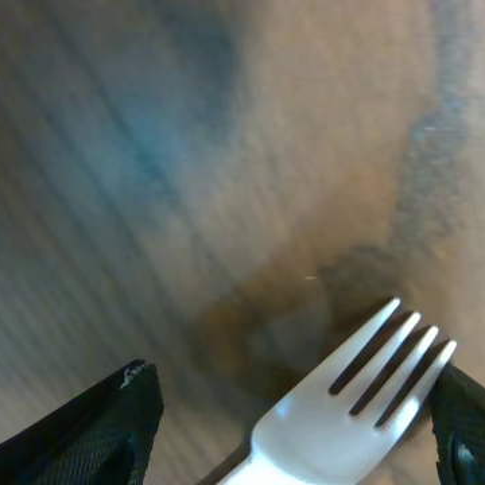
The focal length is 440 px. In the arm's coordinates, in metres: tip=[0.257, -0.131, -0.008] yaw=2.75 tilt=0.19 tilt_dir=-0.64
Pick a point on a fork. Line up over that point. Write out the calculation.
Fork: at (350, 403)
Spot straight below the gripper: (290, 401)
Offset right in the picture ≈ 0.013 m
Offset up in the picture ≈ 0.001 m
Picture right, in the arm's axes = (cos(yaw), sin(yaw)) = (cos(2.75), sin(2.75)) = (-0.924, 0.382)
Picture up, in the arm's axes = (-sin(yaw), cos(yaw)) = (-0.382, -0.924)
Move = offset right × picture right + offset up × picture up = 0.013 × (-0.924, 0.382) + 0.001 × (-0.382, -0.924) = (-0.012, 0.004) m
New position = tip + move = (0.257, -0.131) + (-0.012, 0.004) = (0.245, -0.127) m
Distance to move = √((-0.012)² + 0.004²) = 0.013 m
Already lined up (within 0.02 m)? 0.013 < 0.02, so yes
